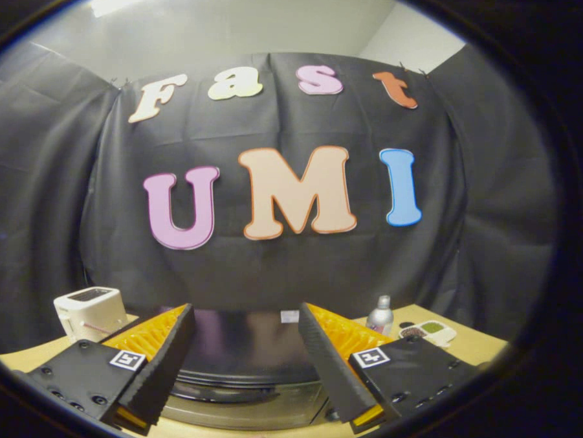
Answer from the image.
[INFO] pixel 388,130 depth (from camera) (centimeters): 68.3
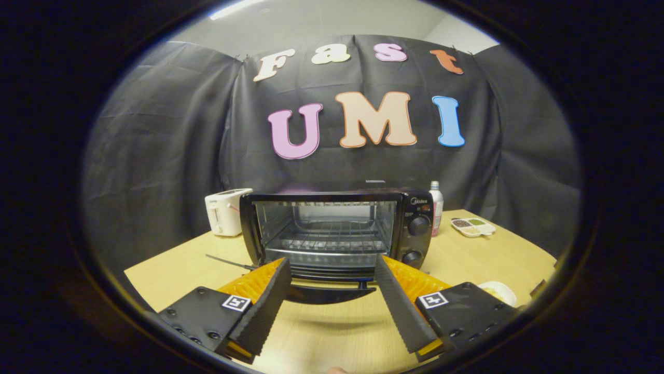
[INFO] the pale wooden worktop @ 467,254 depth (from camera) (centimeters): 31.9
